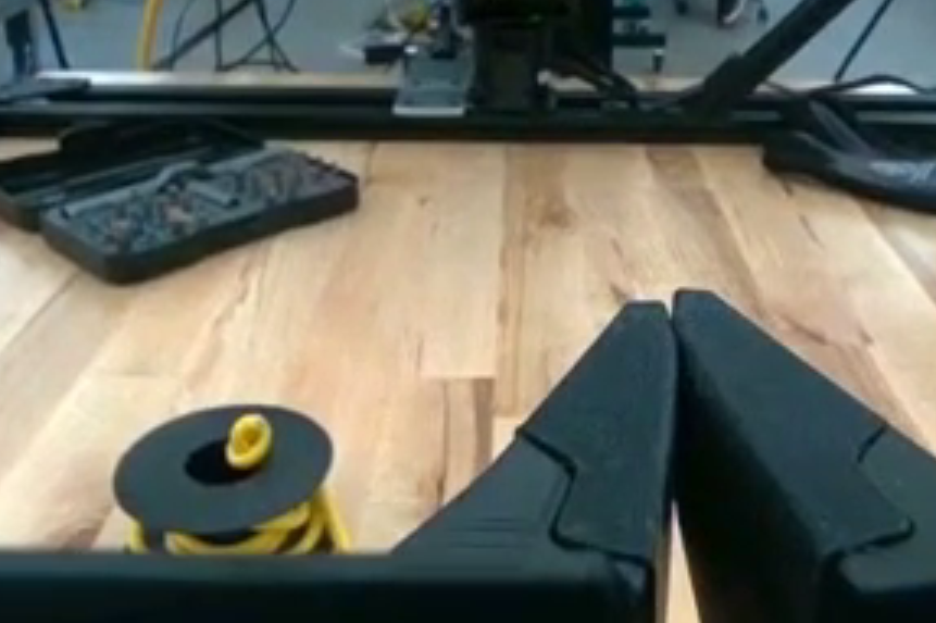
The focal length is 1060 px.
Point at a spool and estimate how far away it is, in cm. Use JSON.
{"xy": [223, 477], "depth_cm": 33.5}
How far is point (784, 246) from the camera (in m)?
0.61
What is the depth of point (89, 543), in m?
0.35
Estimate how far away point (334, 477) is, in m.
0.39
